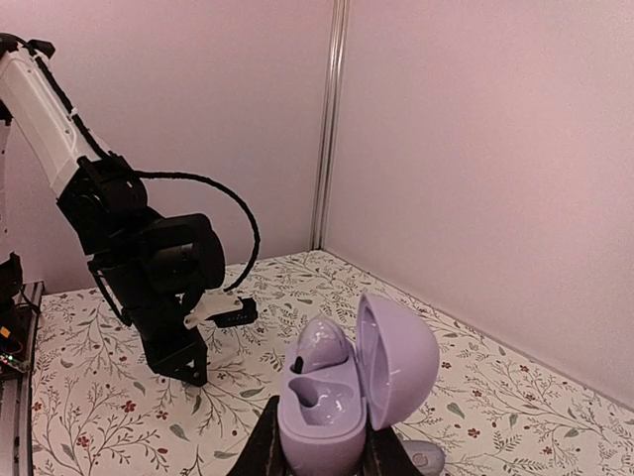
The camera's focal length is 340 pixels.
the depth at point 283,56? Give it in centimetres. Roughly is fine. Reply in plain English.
Point 283,56 appears at a camera distance of 75cm.
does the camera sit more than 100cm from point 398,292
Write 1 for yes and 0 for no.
0
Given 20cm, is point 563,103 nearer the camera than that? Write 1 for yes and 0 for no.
0
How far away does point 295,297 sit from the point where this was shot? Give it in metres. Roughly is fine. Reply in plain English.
From the viewpoint of this photo, point 295,297 is 0.66m away.
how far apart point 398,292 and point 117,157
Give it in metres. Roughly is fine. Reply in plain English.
The vector from point 398,292 to point 117,157 has a length of 0.60m.
